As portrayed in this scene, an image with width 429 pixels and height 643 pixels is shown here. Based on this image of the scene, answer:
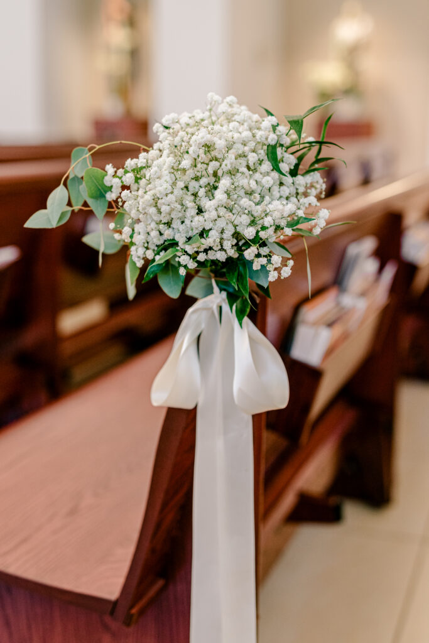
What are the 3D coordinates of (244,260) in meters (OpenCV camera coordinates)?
(0.04, -0.08, 0.90)

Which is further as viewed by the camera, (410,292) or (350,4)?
(350,4)

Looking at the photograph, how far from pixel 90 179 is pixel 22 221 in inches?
47.8

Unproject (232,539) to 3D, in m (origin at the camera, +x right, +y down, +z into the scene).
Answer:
(0.03, 0.35, 1.08)

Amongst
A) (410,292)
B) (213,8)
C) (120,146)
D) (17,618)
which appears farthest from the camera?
(213,8)

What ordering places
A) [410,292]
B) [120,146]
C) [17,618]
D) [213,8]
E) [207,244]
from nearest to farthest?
[207,244], [17,618], [410,292], [120,146], [213,8]

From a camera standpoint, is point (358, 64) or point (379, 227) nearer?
point (379, 227)

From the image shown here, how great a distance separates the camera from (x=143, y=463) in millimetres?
1458

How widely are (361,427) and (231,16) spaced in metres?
4.87

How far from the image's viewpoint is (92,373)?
9.95 ft

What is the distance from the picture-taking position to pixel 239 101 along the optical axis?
612 cm

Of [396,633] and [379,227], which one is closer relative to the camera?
[396,633]

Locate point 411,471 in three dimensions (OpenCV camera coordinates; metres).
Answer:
(0.71, 0.54, 2.40)

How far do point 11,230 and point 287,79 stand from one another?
5823mm

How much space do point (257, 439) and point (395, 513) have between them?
1190mm

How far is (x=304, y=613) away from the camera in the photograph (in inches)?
64.7

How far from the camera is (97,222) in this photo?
8.63ft

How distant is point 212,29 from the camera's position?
5906mm

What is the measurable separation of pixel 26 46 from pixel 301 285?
6.04 metres

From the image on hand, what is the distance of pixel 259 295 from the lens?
102cm

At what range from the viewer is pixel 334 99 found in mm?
901

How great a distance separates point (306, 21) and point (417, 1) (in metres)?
1.14

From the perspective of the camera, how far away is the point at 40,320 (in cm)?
223
